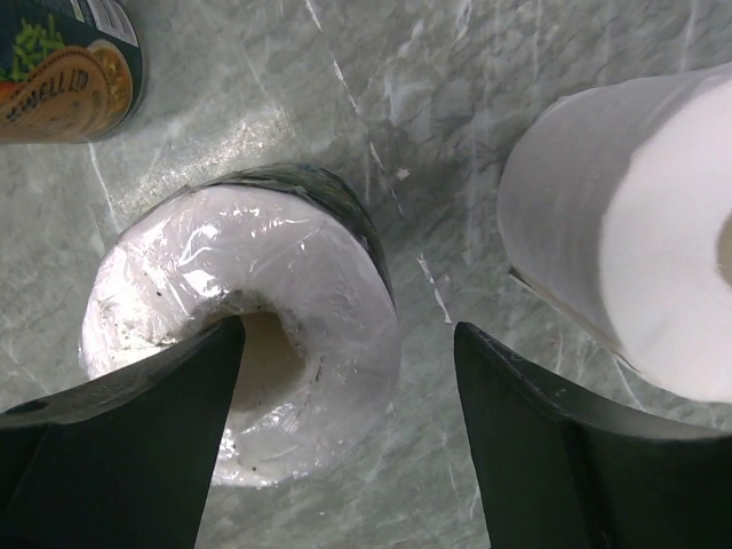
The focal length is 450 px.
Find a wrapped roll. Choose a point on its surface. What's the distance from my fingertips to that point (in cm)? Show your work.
Where the fingertips would meet: pixel (346, 330), depth ≈ 14.9 cm
Wrapped roll: pixel (332, 263), depth ≈ 12.8 cm
Ahead = object depth - fingertip depth = 12.8 - 14.9 = -2.1 cm
Right of the fingertips ≈ -0.3 cm
Down from the fingertips ≈ -2.2 cm
Straight-line distance = sqrt(ahead^2 + right^2 + down^2) = sqrt((-2.1)^2 + (-0.3)^2 + (-2.2)^2) = 3.1 cm
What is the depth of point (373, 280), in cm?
13.1
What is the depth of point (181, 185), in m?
0.221
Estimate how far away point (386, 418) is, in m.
0.268
